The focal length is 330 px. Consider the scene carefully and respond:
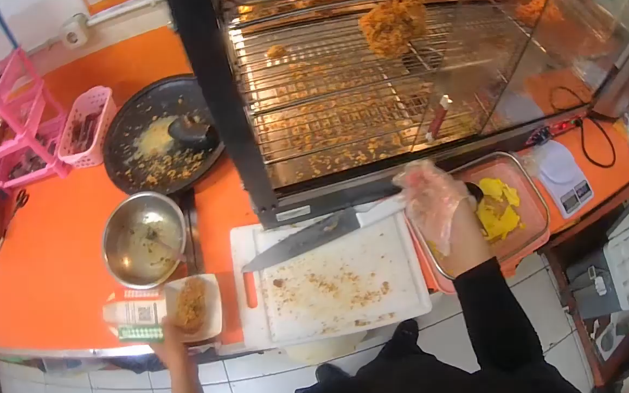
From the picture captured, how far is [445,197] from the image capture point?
16.67 inches

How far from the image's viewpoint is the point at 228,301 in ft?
1.99

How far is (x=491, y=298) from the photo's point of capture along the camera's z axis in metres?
0.39

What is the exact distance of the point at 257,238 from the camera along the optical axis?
0.65m

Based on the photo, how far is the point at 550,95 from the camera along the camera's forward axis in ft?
2.41

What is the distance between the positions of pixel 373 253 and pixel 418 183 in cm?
21.5

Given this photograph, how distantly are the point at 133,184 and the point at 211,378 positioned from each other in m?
1.03

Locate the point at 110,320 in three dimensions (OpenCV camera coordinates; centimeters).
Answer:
(-38.4, 24.8, 51.3)

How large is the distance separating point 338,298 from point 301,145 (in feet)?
0.94

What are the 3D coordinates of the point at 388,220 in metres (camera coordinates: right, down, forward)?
(0.149, 0.049, 0.661)

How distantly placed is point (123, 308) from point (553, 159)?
1.00 m

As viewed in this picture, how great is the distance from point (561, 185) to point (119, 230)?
3.368 ft

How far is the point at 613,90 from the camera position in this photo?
25.34 inches

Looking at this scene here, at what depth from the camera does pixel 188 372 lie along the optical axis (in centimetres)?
45.8

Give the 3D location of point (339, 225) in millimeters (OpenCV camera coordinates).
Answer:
(48, 56, 651)

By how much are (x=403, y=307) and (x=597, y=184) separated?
66.6 centimetres

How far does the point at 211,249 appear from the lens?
0.65 m

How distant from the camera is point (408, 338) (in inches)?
51.91
